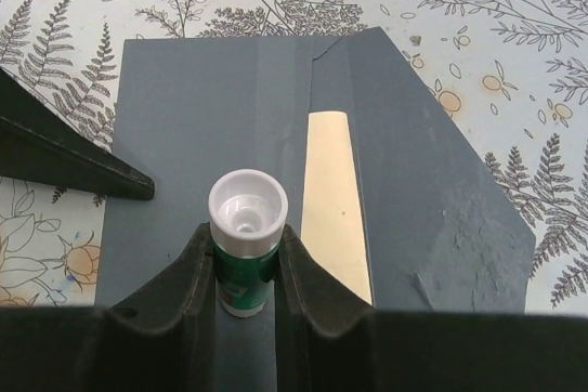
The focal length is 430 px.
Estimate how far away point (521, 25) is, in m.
0.214
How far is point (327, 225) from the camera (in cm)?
17.6
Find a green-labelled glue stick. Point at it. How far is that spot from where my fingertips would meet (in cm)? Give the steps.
Where the fingertips would meet: pixel (248, 235), depth ≈ 14.9 cm
Green-labelled glue stick: pixel (248, 203), depth ≈ 10.7 cm
Forward = object depth - fingertip depth = 10.7 - 14.9 = -4.2 cm
Right of the fingertips ≈ 0.0 cm
Down from the fingertips ≈ -1.3 cm
Straight-line distance = √(forward² + right² + down²) = √((-4.2)² + 0.0² + (-1.3)²) = 4.4 cm
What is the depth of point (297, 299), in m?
0.085
